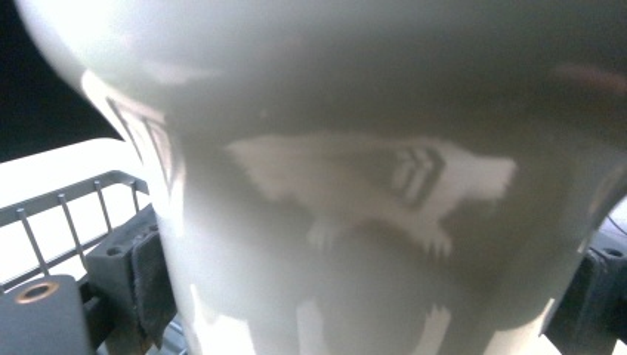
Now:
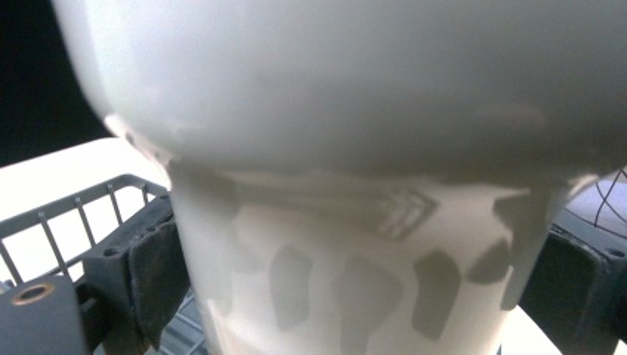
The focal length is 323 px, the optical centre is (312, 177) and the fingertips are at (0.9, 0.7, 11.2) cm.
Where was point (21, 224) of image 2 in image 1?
[1, 220]
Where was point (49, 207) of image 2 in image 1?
[30, 203]
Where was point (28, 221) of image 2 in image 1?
[7, 217]
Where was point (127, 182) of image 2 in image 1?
[116, 179]
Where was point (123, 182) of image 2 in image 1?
[112, 179]
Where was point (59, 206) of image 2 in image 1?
[41, 202]
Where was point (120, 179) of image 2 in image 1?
[108, 176]
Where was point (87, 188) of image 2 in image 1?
[72, 184]
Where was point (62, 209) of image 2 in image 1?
[44, 205]
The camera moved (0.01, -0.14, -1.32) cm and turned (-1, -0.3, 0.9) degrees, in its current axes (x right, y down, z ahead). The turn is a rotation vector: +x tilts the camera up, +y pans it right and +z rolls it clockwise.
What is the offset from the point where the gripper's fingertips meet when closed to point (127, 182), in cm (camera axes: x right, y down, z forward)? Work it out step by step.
Match in image 1: (116, 179)
Lens distortion: small
Without the rotation = (116, 179) rotated by (1, 0.3, -0.9) degrees = (118, 176)
Disparity in x = 118 − 127 = -9 px, too small to triangulate
Depth by eye ≈ 22.0 cm
Right of the camera = (x − centre x) × depth ÷ focal length = (127 − 312) × 22.0 ÷ 323 = -12.6 cm
Down from the camera = (y − centre y) × depth ÷ focal length = (182 − 177) × 22.0 ÷ 323 = 0.3 cm
From the fingertips = (right, down, depth) − fingertips = (-12.6, 0.3, 22.0) − (0.9, 0.7, 11.2) = (-13.5, -0.4, 10.8) cm
Would the fingertips close on that exact spot? no
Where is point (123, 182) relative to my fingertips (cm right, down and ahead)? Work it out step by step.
Match in image 1: (112, 179)
Lens distortion: small
Without the rotation = (112, 179) rotated by (1, 0.3, -0.9) degrees = (114, 176)
Disparity in x = 114 − 123 = -9 px, too small to triangulate
Depth by eye ≈ 22.1 cm
Right of the camera ≈ -13.1 cm
Down from the camera ≈ 0.4 cm
From the fingertips = (right, down, depth) − fingertips = (-13.1, 0.4, 22.1) − (0.9, 0.7, 11.2) = (-14.0, -0.3, 10.9) cm
Would the fingertips close on that exact spot? no
